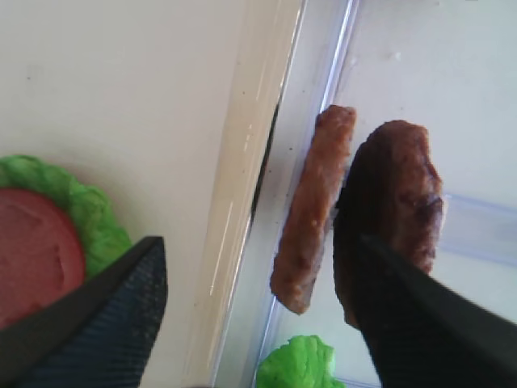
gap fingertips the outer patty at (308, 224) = 0.021 m
